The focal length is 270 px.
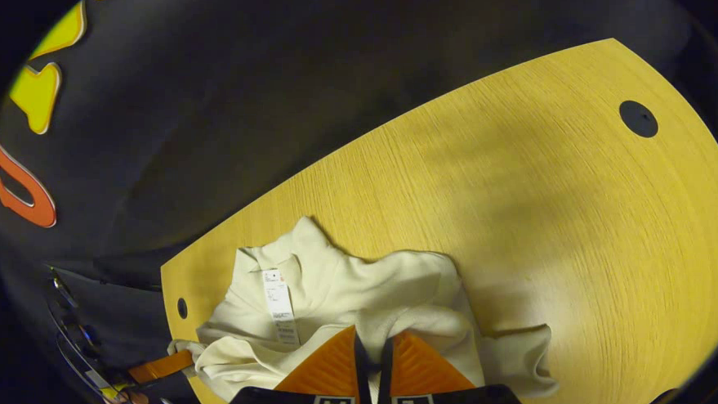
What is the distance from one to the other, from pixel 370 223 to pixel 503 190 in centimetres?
16.0

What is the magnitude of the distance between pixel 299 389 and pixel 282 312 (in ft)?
0.85

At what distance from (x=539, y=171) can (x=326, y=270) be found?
27.5 cm

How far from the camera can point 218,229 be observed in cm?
44.7

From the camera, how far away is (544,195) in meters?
0.23

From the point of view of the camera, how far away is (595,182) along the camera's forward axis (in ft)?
0.65

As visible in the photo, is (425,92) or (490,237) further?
(425,92)

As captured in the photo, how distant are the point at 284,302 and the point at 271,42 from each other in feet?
1.11

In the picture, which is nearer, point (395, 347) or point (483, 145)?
point (395, 347)

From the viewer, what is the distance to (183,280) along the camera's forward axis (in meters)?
0.49

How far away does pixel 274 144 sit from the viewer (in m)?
0.34

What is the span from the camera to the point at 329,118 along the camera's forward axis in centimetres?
32.6

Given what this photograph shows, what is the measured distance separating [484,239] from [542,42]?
0.35 meters

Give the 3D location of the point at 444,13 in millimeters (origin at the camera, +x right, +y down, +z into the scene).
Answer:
(90, -238, 209)

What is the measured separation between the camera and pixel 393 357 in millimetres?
98

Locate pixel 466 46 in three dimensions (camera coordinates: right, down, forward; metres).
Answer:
(0.131, -0.225, 0.259)

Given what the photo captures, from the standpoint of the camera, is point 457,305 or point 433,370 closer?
point 433,370

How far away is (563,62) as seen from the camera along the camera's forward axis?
25.0 cm

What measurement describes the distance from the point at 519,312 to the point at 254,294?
33.5 centimetres

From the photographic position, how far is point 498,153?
268 mm

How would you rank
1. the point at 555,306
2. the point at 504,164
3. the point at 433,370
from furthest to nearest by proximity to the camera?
the point at 504,164, the point at 555,306, the point at 433,370

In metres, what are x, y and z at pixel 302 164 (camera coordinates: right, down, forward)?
(-0.085, -0.064, 0.388)

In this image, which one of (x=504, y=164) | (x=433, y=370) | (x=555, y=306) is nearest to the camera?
(x=433, y=370)
